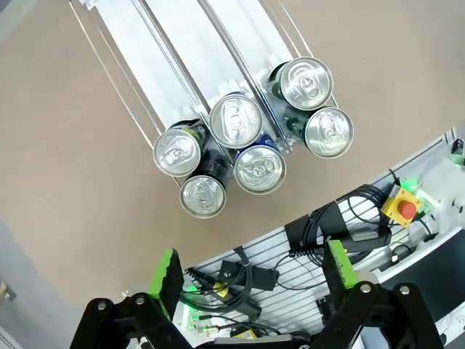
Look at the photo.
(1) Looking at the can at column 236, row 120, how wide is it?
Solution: around 5.2 cm
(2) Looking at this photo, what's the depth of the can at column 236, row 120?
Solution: around 24.6 cm
